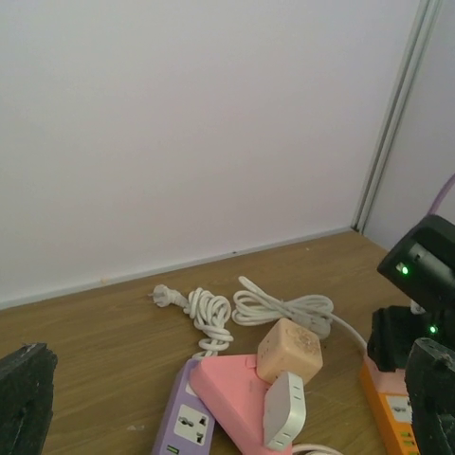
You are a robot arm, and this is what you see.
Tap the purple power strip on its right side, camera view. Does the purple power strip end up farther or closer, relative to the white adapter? farther
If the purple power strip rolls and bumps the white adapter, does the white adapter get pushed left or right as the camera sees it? right
